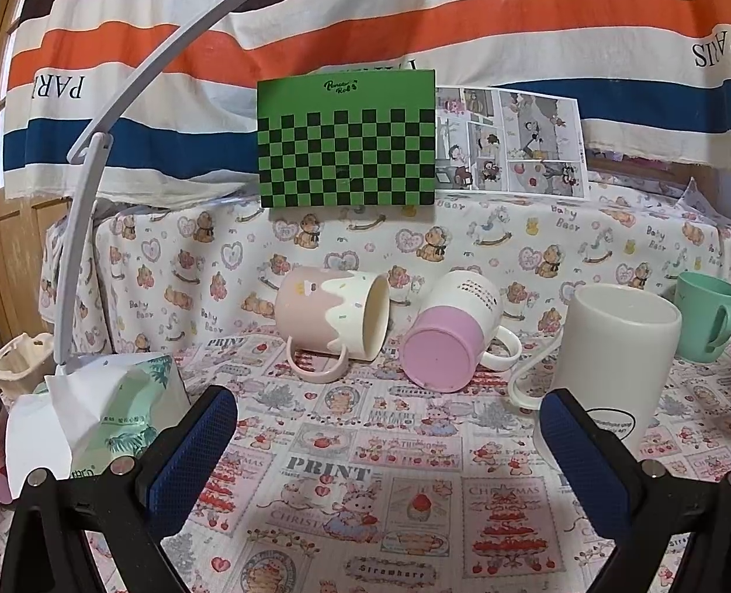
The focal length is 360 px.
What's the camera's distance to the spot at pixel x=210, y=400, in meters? 0.095
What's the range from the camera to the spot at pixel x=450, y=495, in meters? 0.186
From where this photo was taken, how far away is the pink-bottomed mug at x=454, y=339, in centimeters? 26.0
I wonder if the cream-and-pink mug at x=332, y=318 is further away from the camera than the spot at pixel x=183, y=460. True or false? true
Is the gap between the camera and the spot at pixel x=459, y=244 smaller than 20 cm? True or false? false
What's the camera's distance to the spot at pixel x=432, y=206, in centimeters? 34.9
